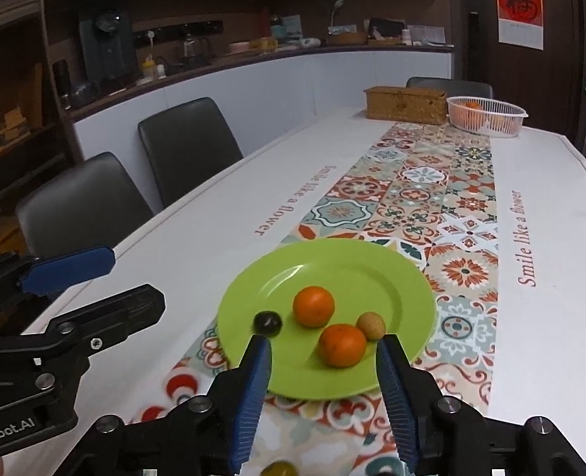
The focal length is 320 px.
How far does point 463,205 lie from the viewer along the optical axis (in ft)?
1.544

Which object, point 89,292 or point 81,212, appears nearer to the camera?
point 89,292

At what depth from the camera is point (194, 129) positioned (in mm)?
1119

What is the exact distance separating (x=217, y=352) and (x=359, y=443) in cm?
16.4

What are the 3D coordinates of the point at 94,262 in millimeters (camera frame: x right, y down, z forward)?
(-114, 13, 160)

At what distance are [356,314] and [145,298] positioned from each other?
0.758 feet

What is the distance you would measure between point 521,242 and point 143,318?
0.452 m

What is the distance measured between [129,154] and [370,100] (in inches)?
32.35

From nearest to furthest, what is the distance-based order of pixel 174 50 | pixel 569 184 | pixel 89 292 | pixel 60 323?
pixel 60 323 → pixel 89 292 → pixel 569 184 → pixel 174 50

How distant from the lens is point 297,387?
0.242m

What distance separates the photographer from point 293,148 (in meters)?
0.806

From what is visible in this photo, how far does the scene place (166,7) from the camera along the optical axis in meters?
1.316

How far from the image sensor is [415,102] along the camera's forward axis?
0.882m

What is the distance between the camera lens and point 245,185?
647 mm

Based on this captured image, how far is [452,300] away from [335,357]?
0.153m

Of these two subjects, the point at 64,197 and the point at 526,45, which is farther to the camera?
the point at 526,45

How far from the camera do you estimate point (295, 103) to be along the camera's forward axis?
1808mm

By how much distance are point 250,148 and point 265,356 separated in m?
1.518

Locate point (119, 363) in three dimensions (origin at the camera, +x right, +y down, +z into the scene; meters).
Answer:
(-0.197, 0.135, 0.305)

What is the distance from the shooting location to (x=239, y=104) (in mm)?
1409

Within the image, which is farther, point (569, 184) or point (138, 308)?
point (569, 184)

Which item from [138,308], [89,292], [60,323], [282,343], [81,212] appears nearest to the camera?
[60,323]

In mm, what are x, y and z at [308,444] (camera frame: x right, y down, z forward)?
(9, 158, 213)
